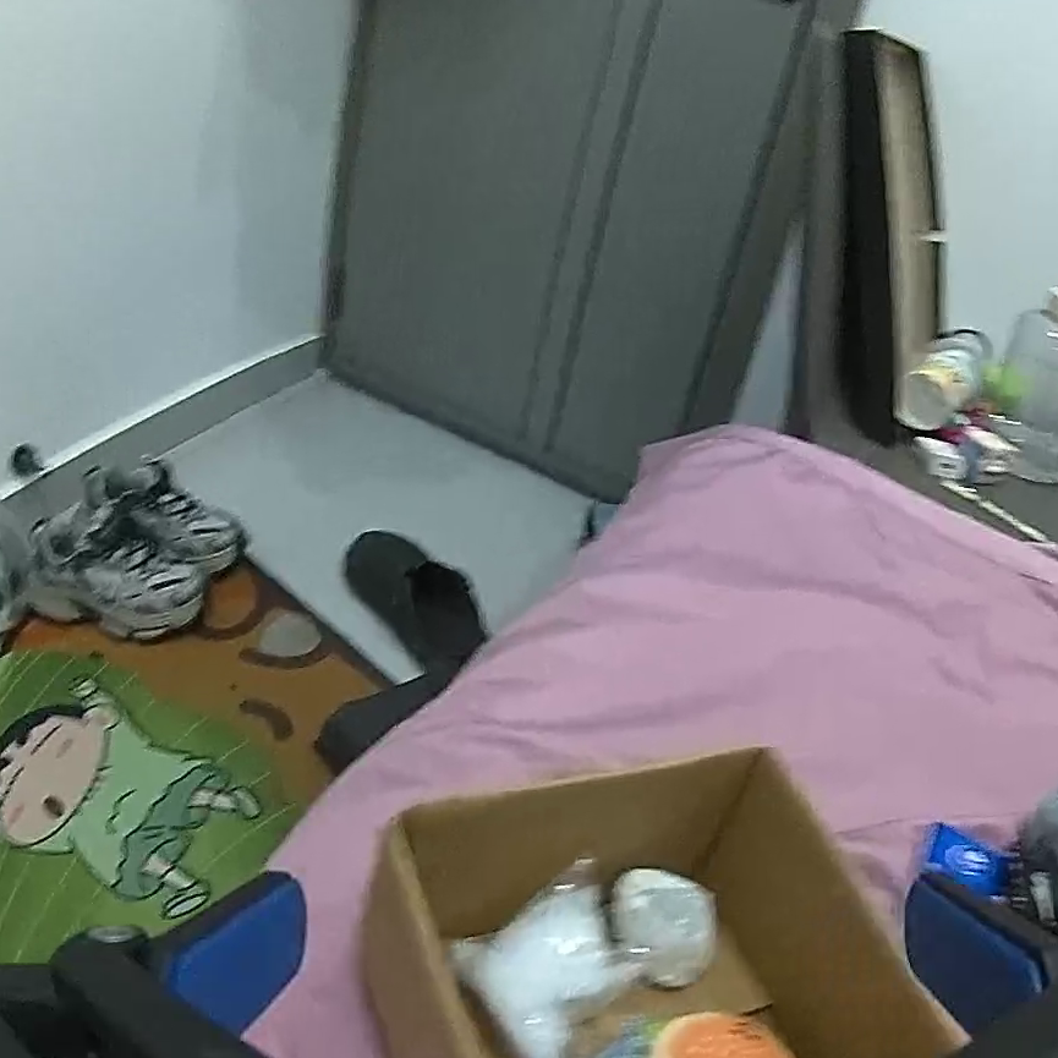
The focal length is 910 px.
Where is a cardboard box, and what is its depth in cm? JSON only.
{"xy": [807, 954], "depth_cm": 34.8}
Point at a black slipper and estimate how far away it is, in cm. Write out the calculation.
Location: (407, 590)
Endpoints: (386, 623), (447, 566)
Apparent span = √((447 - 386)² + (623 - 566)²) = 83 px
Real span ≈ 10.8 cm
Distance from the camera = focal length × real span / apparent span = 910 × 10.8 / 83 = 118.4 cm
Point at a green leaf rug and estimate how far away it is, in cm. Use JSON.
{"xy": [54, 799], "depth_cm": 86.0}
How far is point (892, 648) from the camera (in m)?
0.564
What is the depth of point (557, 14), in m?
1.079
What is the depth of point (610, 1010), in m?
0.360
